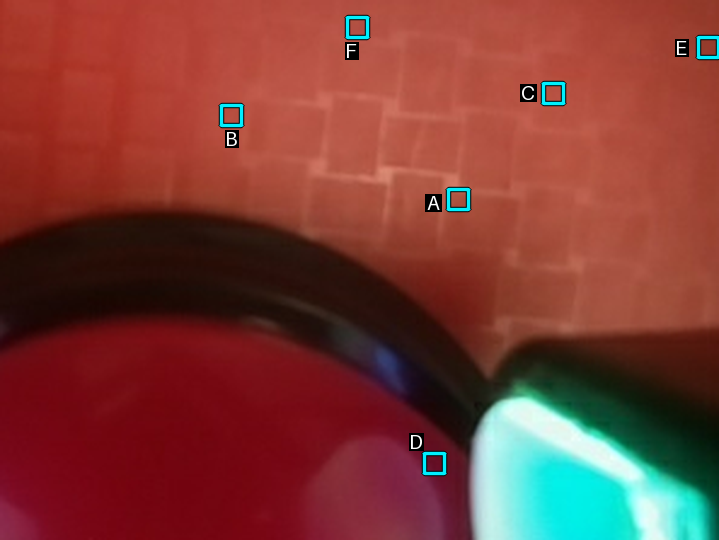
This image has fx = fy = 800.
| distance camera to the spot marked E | 106 mm. |
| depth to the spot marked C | 101 mm. |
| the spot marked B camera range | 92 mm. |
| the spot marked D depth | 84 mm. |
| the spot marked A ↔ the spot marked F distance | 24 mm. |
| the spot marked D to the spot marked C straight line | 47 mm. |
